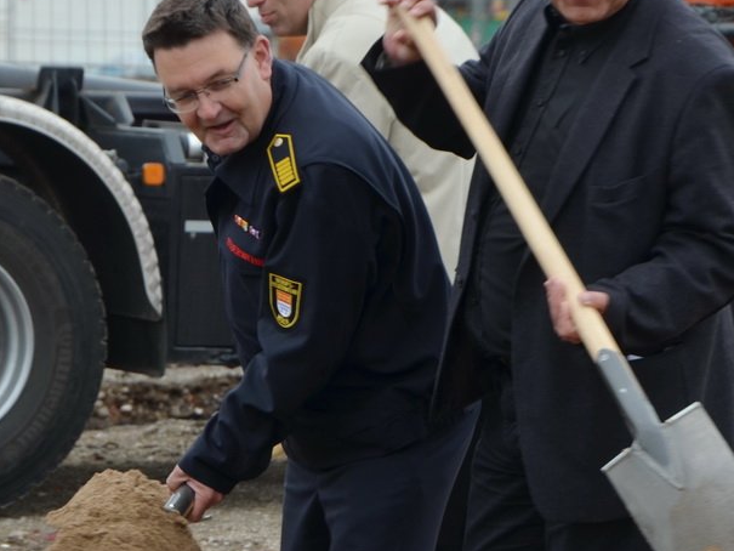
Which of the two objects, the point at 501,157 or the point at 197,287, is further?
the point at 197,287

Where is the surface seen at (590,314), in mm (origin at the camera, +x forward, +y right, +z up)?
(5880, 350, -62)

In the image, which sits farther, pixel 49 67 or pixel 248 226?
pixel 49 67

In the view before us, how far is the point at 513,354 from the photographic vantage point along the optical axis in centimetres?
653

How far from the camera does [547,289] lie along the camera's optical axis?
6.04m

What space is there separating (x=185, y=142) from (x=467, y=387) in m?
7.18

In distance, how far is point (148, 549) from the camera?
7004mm

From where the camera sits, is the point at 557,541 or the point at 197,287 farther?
the point at 197,287

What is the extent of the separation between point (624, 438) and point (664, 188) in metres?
0.43

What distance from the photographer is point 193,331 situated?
13512mm

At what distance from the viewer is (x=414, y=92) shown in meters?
7.19

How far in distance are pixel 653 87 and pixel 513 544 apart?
1.07 m

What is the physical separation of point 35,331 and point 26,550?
46.0 inches

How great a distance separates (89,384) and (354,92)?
4394 millimetres

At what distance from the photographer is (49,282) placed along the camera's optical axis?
42.1ft

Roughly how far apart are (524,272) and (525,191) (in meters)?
0.28

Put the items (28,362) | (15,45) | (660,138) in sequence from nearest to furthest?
1. (660,138)
2. (28,362)
3. (15,45)

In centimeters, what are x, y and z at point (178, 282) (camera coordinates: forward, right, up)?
(1350, -68, -2)

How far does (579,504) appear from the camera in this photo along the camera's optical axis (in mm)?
6340

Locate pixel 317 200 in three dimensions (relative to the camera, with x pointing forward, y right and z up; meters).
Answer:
(6.49, -0.09, 0.13)

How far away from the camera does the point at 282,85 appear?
6.80 m

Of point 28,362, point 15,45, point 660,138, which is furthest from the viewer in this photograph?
point 15,45

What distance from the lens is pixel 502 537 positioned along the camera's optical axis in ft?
22.7
